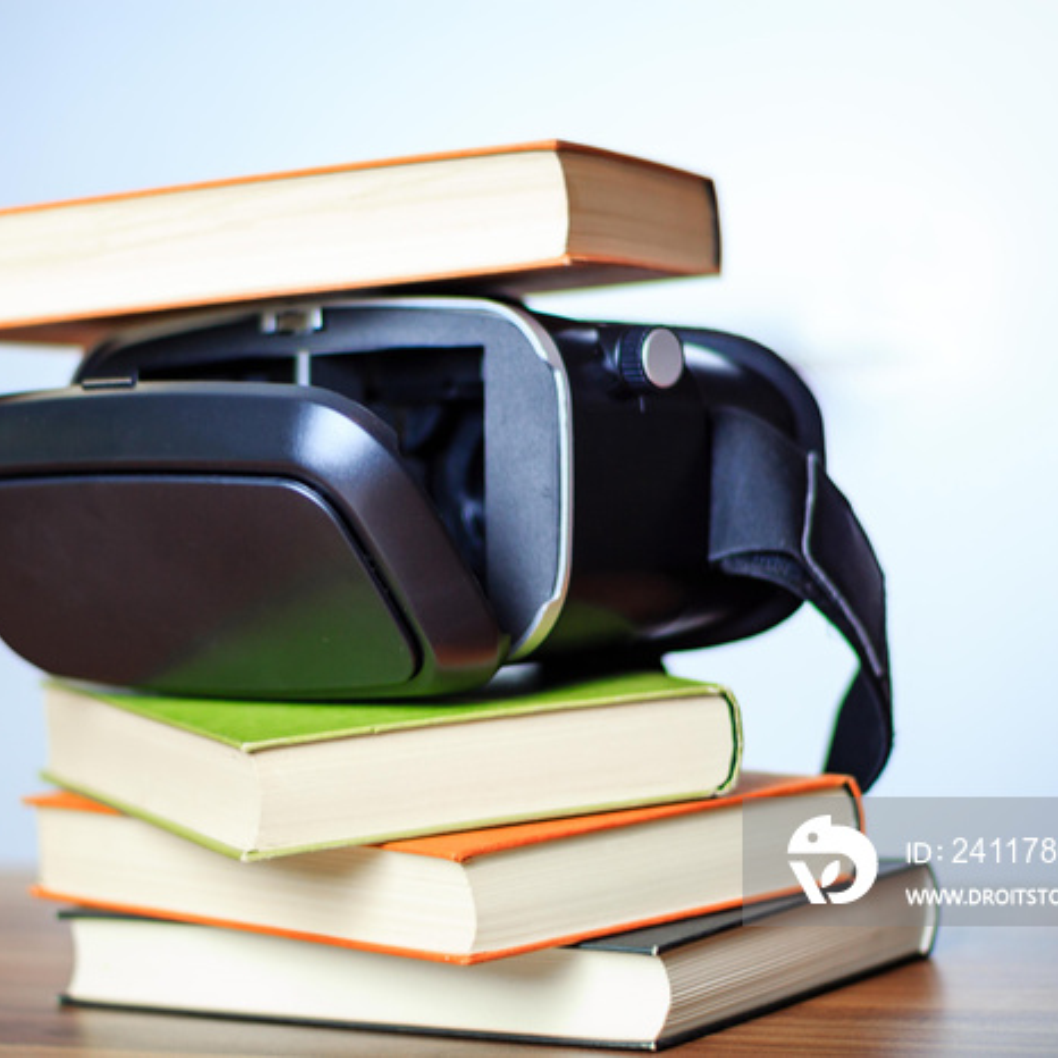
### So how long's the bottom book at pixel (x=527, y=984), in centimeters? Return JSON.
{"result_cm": 20}

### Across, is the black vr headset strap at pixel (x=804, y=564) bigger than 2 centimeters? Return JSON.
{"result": true}

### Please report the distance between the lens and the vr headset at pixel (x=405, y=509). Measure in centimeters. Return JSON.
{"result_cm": 60}

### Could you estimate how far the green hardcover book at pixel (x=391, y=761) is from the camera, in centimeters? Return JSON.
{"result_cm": 61}

